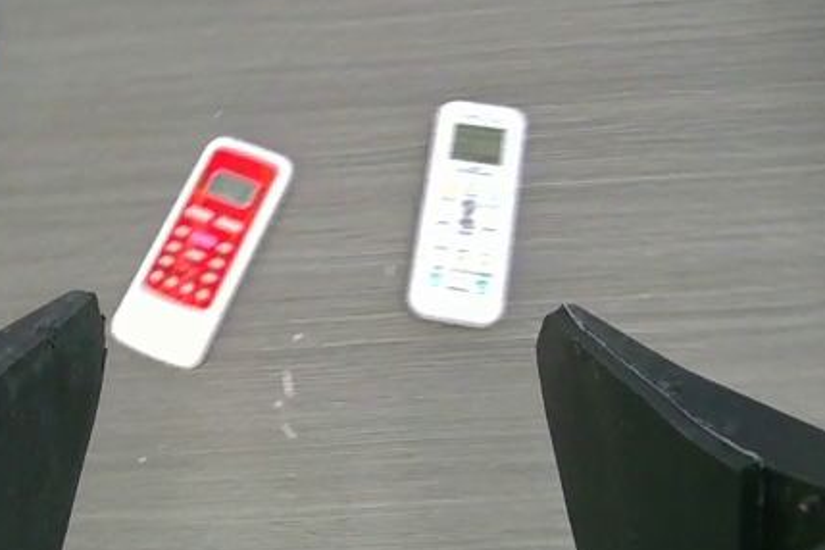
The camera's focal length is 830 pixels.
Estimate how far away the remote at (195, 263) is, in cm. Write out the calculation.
True size ≈ 13.7 cm
Endpoints: (149, 356), (254, 147)
Size in pixels = √((254 - 149)² + (356 - 147)²) = 234 px
Distance from the camera = focal length · true size / size in pixels = 830 · 13.7 / 234 = 48.6 cm
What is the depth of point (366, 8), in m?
0.547
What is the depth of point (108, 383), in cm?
45.2
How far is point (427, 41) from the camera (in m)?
0.532
